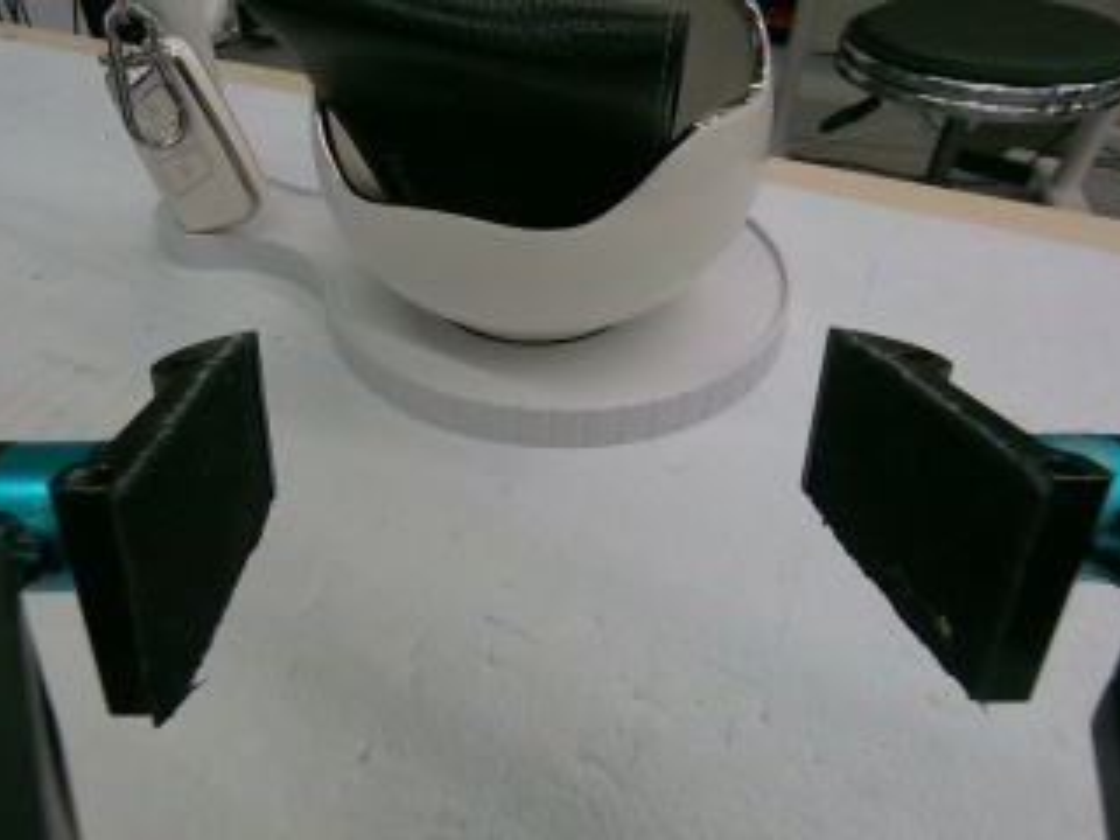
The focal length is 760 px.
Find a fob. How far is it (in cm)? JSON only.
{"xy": [194, 148], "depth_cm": 28.6}
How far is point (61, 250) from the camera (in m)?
0.324
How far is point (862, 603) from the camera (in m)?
0.184
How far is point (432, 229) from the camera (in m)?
0.192
